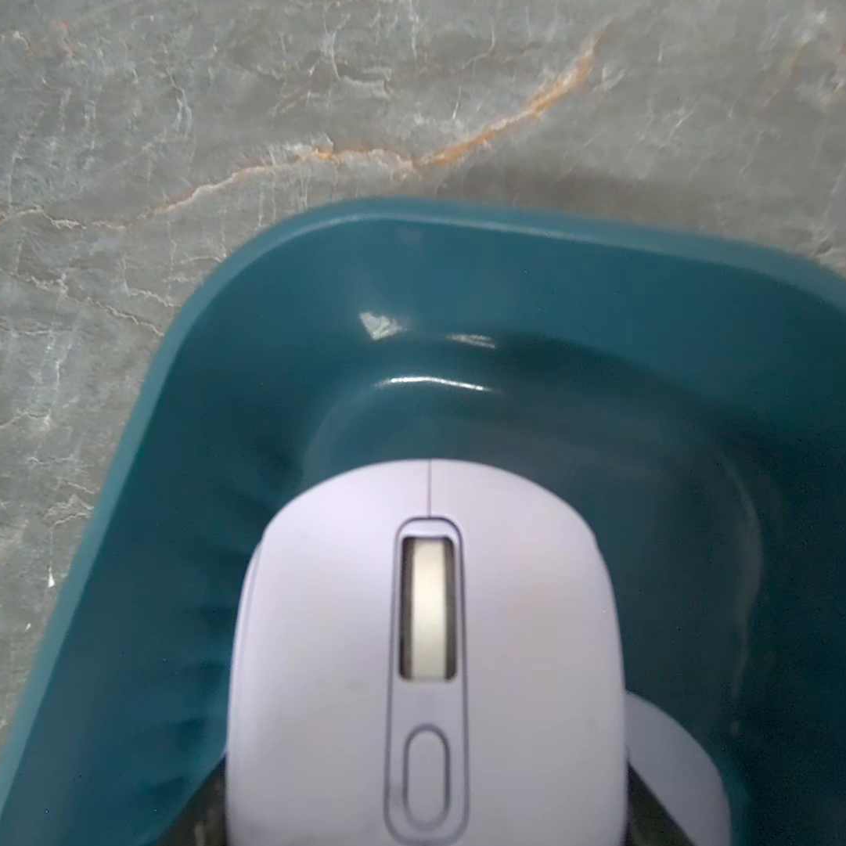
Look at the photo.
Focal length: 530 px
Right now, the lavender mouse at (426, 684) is 3.5 centimetres from the gripper tips.
